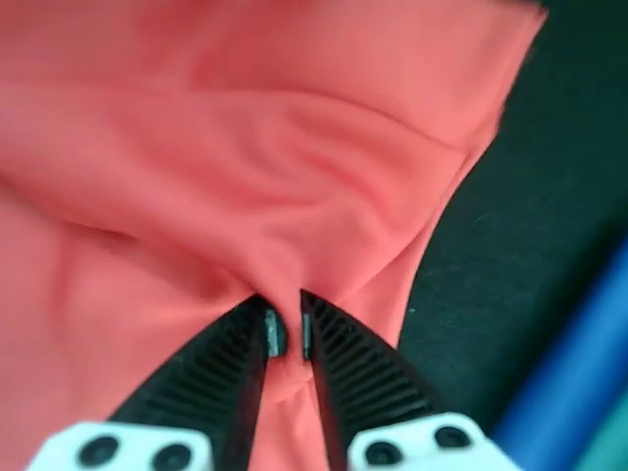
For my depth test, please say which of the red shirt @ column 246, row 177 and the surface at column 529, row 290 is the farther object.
The surface at column 529, row 290
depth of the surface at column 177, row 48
136 mm
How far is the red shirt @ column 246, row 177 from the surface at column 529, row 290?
110 mm
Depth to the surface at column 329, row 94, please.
138 mm
